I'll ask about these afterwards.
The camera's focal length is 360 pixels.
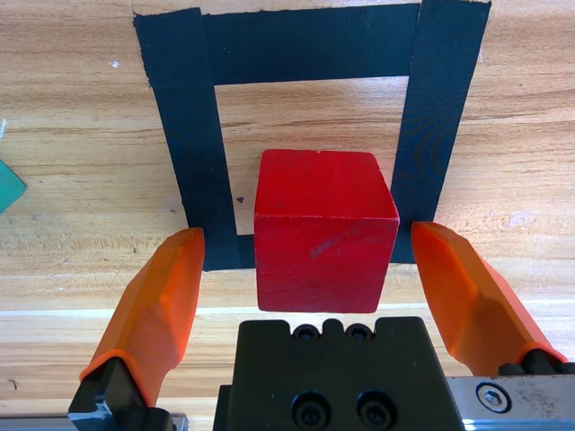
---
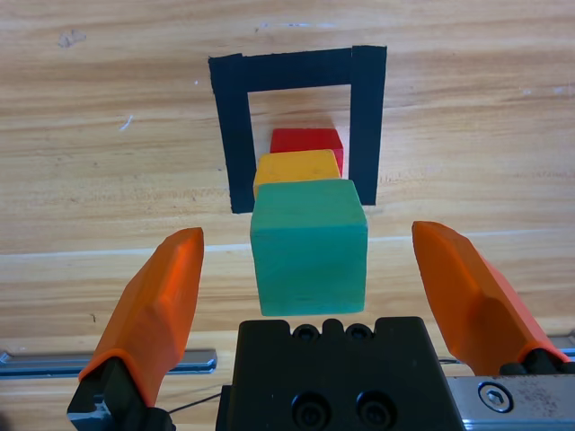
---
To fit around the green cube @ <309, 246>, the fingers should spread 1.5 inches.
